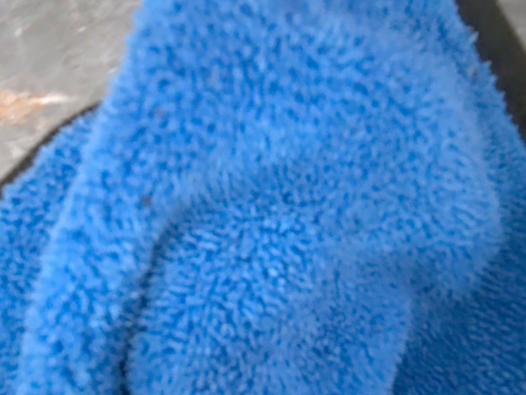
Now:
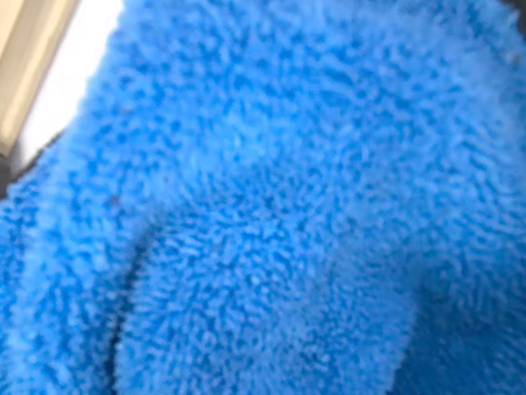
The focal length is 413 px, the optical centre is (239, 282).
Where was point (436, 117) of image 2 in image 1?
moved
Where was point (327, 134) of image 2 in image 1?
moved
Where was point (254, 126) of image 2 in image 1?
moved
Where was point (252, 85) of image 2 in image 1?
moved
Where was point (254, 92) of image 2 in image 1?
moved
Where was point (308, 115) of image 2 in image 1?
moved
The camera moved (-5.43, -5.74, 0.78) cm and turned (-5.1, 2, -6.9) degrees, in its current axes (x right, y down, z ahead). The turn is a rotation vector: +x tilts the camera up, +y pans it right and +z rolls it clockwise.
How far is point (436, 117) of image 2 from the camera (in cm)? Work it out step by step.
In image 1: it moved, so can't triangulate
Depth ≈ 6.3 cm
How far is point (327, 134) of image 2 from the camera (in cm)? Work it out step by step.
In image 1: it moved, so can't triangulate
Depth ≈ 6.1 cm
